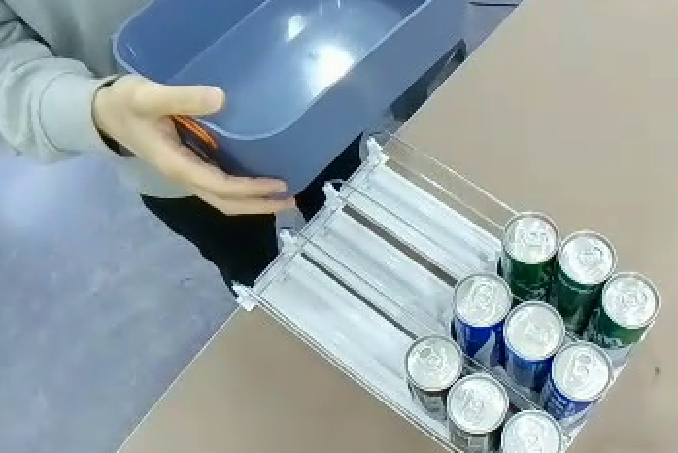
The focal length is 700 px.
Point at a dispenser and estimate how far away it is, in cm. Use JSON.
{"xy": [364, 259], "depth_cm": 76.4}
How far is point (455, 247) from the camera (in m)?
0.763
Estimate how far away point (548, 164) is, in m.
0.804
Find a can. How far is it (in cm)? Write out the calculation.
Position in the image: (531, 360)
Edges: (503, 330), (553, 356)
Size in the image = √((553 − 503)² + (356 − 330)²) = 56 px
Actual size ≈ 4.7 cm
Depth = focal length × actual size ÷ size in the image = 700 × 4.7 ÷ 56 = 58.8 cm
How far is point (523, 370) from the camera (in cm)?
60.5
